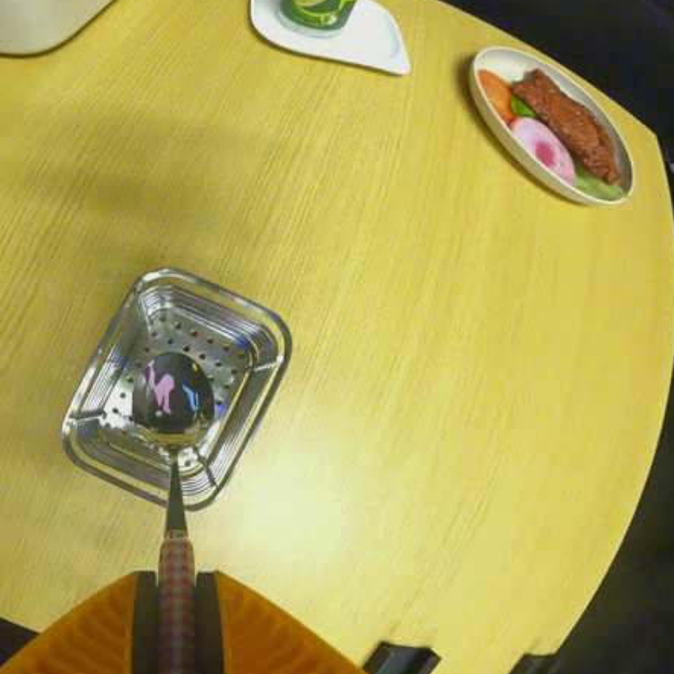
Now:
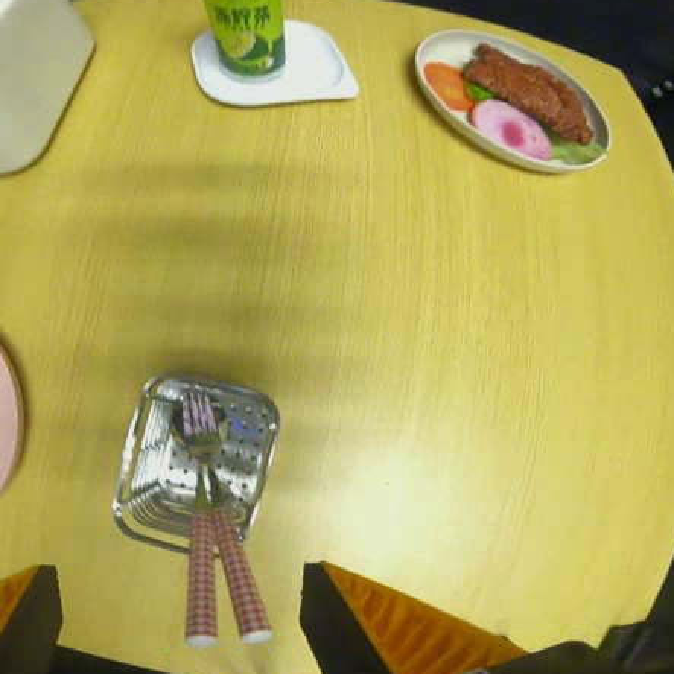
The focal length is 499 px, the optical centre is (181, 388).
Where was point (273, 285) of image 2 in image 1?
[277, 224]
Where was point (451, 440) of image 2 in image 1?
[422, 425]
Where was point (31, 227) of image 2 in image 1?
[27, 111]
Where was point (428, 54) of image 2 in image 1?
[484, 61]
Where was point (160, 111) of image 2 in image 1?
[203, 35]
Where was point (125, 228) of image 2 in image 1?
[132, 132]
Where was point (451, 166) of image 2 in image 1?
[478, 163]
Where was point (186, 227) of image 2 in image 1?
[199, 145]
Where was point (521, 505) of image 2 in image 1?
[474, 507]
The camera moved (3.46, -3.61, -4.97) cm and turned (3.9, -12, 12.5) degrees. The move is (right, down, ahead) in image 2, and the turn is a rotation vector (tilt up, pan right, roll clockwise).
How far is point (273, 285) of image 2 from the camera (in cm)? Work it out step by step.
Match in image 1: (277, 224)
Lens distortion: too large to triangulate
Estimated depth ≈ 35.2 cm
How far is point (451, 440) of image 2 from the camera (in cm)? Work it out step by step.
Match in image 1: (422, 425)
Lens distortion: too large to triangulate
Estimated depth ≈ 31.0 cm
